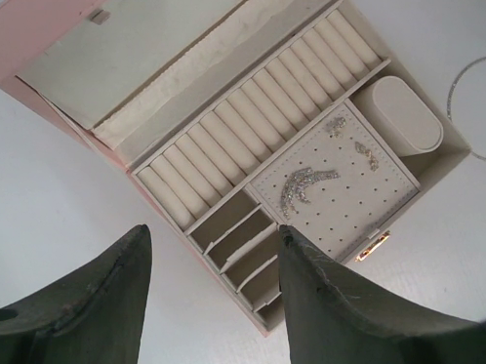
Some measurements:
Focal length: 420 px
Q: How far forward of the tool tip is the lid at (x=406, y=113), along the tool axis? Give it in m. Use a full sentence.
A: The approach-axis offset between the TCP and the lid at (x=406, y=113) is 0.174 m.
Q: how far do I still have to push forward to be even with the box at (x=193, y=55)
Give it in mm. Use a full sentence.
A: Projected onto the approach axis, the distance from the fingertips to the box at (x=193, y=55) comes to 175 mm.
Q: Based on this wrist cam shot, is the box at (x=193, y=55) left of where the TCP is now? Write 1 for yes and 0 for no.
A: 1
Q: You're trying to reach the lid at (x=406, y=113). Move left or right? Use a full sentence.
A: In this image, the lid at (x=406, y=113) sits on the gripper's right.
